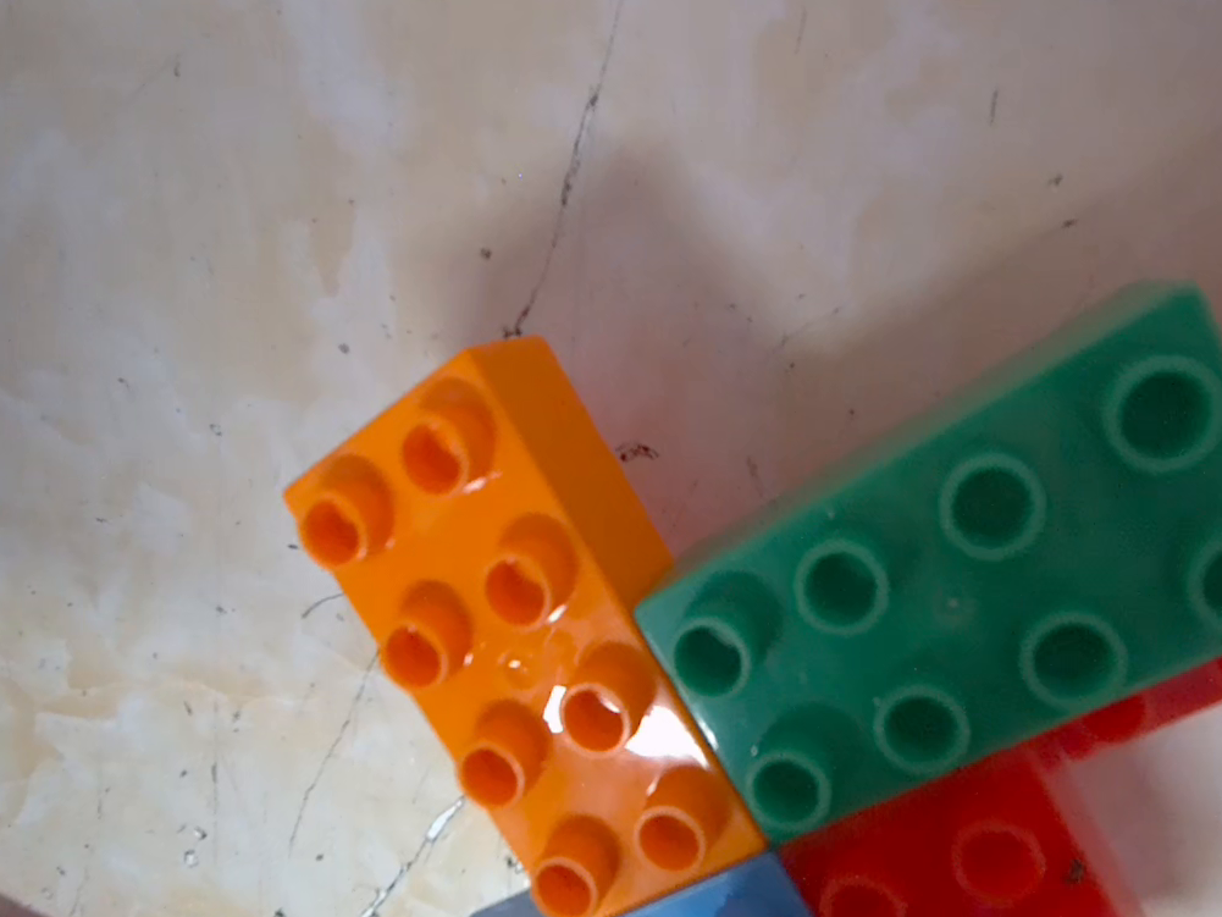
How long is the orange brick at <479, 529>? 0.06 meters
Would the orange brick at <479, 529> make it through a 0.07 meters-wide passage? Write 1 for yes and 0 for no. 1
What is the distance between the camera and the orange brick at <479, 529>? 0.09 meters
How far from the camera would you say the green brick at <1065, 539> is? 0.08 meters
